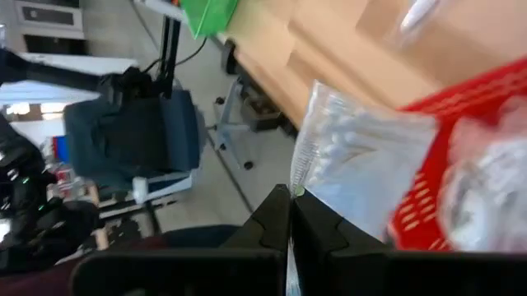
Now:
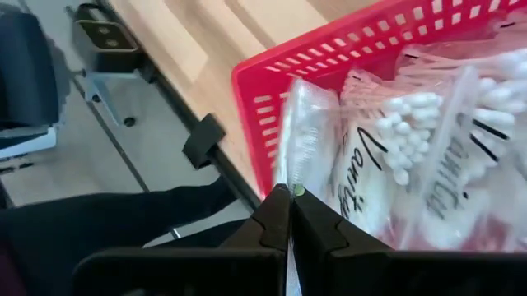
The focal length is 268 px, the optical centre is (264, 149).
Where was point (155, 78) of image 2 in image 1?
[291, 132]
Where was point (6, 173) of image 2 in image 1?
[158, 208]
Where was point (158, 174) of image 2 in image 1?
hidden
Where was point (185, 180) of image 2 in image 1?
hidden
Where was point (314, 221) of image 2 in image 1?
on the gripper
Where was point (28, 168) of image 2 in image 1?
[172, 205]
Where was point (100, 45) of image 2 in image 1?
[258, 113]
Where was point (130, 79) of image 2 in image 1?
[249, 129]
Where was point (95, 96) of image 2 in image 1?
[222, 145]
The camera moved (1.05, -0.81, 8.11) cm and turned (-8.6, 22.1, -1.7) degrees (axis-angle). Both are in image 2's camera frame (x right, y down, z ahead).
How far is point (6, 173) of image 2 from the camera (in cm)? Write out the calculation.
In image 1: (158, 208)
Lens distortion: small
Corrected for the turn = (158, 208) rotated by (8.6, -22.1, 1.7) degrees = (11, 171)
Disparity in x = 11 - 6 = 5 px, too small to triangulate
Depth ≈ 280.6 cm
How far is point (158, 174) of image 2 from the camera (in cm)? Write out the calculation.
In image 1: hidden, so can't triangulate
Depth ≈ 171.9 cm
